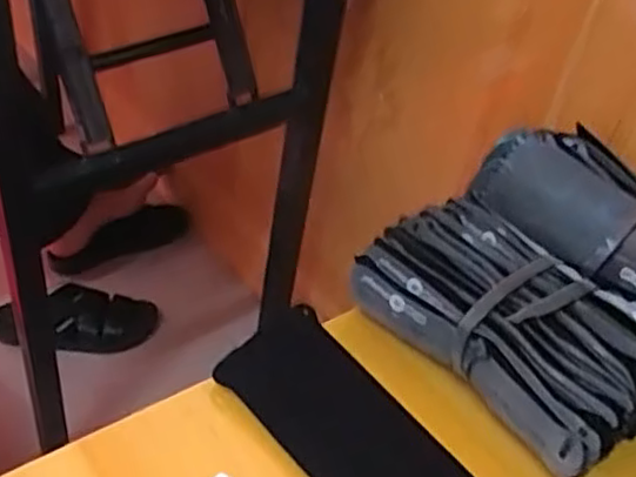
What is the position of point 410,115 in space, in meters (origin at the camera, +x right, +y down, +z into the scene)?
(0.104, -0.139, 0.901)

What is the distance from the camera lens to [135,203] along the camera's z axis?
131.8cm

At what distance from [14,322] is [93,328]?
0.123m

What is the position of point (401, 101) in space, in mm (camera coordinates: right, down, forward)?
(92, -154, 893)

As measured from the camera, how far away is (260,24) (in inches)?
54.99

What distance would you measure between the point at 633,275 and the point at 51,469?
1.407ft

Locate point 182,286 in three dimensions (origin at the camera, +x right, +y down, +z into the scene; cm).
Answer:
(-23.1, 8.1, 129.2)

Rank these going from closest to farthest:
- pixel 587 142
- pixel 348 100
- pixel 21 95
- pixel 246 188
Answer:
pixel 587 142 → pixel 21 95 → pixel 348 100 → pixel 246 188

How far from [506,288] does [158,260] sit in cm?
89.3

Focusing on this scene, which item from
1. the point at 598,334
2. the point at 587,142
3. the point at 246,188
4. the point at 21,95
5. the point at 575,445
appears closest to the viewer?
the point at 575,445

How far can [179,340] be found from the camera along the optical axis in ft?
4.061

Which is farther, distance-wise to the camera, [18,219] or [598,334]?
[18,219]

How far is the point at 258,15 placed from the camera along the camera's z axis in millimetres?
1383

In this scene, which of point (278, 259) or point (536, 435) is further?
point (278, 259)

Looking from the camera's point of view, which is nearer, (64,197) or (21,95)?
(21,95)

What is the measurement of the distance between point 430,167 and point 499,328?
1.407 ft

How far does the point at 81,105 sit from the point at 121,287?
1.850 feet

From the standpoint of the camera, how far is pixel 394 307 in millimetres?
554

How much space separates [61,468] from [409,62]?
57.9 centimetres

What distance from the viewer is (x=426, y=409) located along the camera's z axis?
532 millimetres

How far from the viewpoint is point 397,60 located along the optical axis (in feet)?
2.825

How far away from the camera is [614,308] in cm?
54.2

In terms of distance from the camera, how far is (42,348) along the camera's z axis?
1.165m
